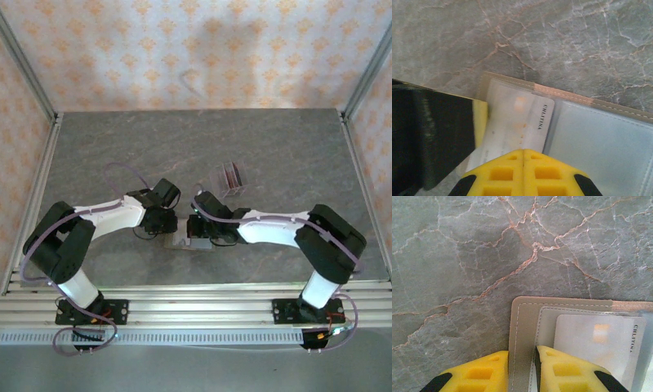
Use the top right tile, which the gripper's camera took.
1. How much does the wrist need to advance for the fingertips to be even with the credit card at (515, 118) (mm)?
45 mm.
